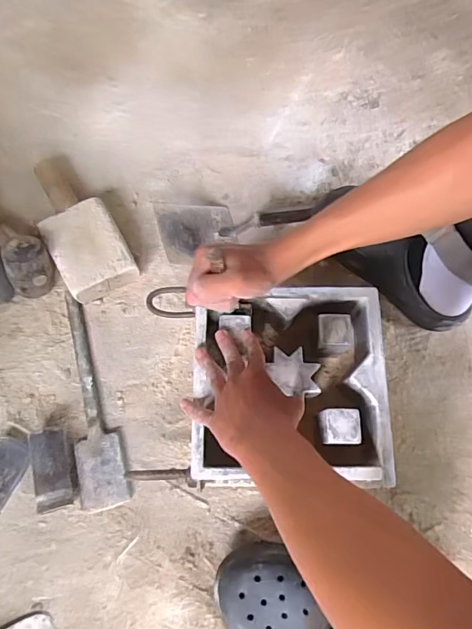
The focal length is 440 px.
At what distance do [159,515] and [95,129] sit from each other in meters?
0.64

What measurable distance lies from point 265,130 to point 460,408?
54.8 cm

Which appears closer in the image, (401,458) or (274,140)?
(401,458)

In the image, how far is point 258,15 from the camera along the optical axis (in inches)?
33.39

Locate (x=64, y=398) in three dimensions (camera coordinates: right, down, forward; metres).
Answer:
(-0.253, 0.124, 0.651)

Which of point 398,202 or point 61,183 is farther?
point 61,183

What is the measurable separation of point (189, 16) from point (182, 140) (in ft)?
0.92

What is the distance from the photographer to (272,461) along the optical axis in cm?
32.1

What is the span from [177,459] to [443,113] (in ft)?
2.43

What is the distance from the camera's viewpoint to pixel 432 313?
0.62 metres

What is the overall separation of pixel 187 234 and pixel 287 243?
0.27 meters

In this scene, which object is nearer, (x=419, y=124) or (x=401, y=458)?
(x=401, y=458)

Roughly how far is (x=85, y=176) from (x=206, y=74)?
0.29 meters

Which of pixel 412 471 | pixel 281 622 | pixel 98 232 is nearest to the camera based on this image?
pixel 281 622

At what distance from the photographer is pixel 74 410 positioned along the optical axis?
25.38 inches

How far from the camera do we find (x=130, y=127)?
2.516ft

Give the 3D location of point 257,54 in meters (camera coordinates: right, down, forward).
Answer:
(0.041, -0.485, 0.814)

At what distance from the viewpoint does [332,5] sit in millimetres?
878

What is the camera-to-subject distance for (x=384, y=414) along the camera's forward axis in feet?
1.65

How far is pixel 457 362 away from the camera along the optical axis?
0.65m

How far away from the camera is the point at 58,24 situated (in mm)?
838

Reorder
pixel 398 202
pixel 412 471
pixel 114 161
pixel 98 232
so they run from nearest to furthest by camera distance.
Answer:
1. pixel 398 202
2. pixel 412 471
3. pixel 98 232
4. pixel 114 161

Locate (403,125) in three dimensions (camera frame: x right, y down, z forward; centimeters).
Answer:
(29.7, -33.5, 76.7)
